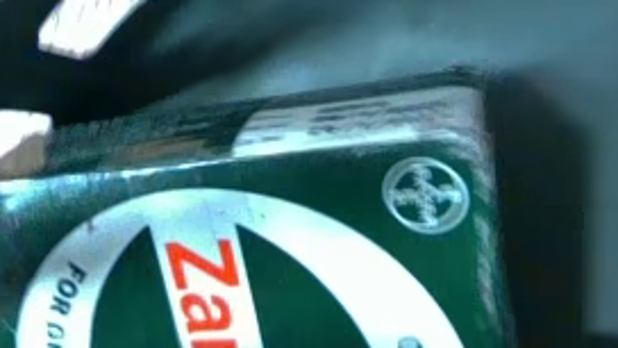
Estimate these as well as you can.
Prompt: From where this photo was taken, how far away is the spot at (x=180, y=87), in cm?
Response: Looks like 11.3 centimetres.

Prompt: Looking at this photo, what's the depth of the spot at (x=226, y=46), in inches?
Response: Approximately 4.3 inches.

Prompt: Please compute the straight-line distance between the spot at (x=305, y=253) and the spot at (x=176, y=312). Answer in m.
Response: Looks like 0.016 metres.

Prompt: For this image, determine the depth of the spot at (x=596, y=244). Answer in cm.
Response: It's roughly 10.5 centimetres from the lens.

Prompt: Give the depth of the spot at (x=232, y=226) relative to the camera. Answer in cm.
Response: It's 7.6 centimetres away.

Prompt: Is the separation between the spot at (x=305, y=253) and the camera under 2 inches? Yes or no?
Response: No

